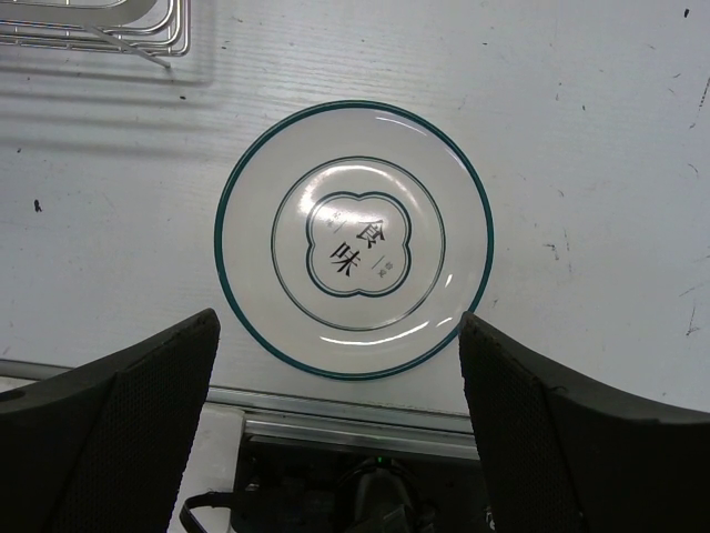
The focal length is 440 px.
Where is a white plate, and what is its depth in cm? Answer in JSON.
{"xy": [353, 227], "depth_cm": 29.0}
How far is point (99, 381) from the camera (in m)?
0.09
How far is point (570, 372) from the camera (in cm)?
9.4
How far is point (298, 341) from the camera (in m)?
0.29
